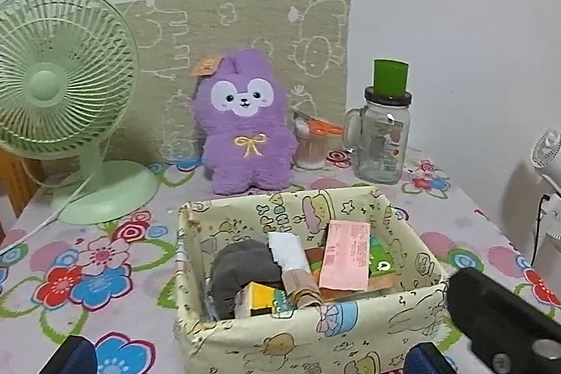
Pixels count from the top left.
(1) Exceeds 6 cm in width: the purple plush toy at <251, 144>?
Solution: Yes.
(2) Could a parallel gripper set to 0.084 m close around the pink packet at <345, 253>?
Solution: Yes.
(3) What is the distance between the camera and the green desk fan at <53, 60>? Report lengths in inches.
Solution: Approximately 13.7 in.
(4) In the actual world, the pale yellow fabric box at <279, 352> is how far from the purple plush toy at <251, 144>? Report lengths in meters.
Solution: Approximately 0.351 m.
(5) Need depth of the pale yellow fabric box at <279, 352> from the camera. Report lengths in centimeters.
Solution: Approximately 24.6 cm.
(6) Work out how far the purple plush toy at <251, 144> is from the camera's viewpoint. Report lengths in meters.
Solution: Approximately 0.533 m.
